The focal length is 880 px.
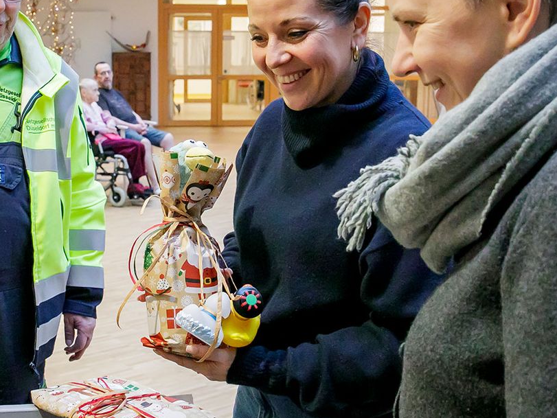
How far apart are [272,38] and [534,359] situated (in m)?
0.88

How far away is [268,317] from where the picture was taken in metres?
1.52

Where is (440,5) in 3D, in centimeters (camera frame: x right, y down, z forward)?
(17, -21, 93)

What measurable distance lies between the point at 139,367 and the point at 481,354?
401 centimetres

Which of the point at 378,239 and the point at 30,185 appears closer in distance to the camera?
the point at 378,239

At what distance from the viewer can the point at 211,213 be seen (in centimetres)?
892

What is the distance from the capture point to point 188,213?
5.09ft

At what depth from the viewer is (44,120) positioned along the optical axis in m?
2.37

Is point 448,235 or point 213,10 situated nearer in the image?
point 448,235

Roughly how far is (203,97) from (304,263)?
18.9m

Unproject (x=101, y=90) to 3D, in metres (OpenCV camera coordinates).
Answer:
(-2.19, -1.47, 10.76)

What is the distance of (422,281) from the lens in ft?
4.42

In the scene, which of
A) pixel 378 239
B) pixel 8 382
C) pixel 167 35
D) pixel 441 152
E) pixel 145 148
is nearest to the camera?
pixel 441 152

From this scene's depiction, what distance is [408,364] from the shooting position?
0.93 meters

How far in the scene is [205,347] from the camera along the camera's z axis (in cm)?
141

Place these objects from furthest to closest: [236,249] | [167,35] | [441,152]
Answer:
[167,35], [236,249], [441,152]

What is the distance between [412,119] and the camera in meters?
1.52

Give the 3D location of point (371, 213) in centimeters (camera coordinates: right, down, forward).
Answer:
(13, 1, 124)

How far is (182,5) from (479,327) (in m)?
19.1

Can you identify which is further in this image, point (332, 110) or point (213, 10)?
point (213, 10)

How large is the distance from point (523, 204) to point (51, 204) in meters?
1.75

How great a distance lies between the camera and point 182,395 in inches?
79.5

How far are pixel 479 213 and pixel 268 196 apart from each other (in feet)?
2.43
